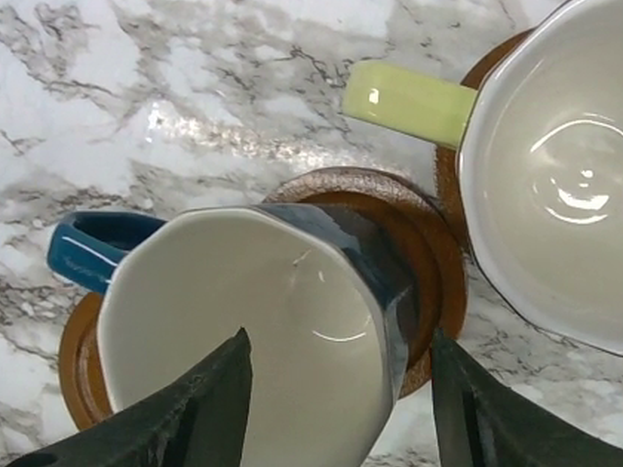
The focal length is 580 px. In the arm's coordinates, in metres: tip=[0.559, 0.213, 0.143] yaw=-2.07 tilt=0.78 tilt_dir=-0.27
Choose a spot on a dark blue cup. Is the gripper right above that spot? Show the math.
Dark blue cup: at (258, 343)
Where the gripper would land: (408, 285)
Offset right in the picture: about -0.025 m
Offset up in the picture: about -0.001 m
Picture right, in the arm's axes = (cos(yaw), sin(yaw)) = (cos(-2.07), sin(-2.07)) = (-0.479, -0.878)
Picture up, in the arm's axes = (-sin(yaw), cos(yaw)) = (0.878, -0.479)
Move = offset right * picture right + offset up * picture up = -0.025 * (-0.479, -0.878) + (-0.001) * (0.878, -0.479) = (0.011, 0.022) m
Target = tip + move = (0.559, 0.213) + (0.011, 0.022) = (0.570, 0.235) m
Length of the move = sqrt(0.011^2 + 0.022^2) = 0.025 m
Lined up (within 0.02 m)? 0.025 >= 0.02, so no
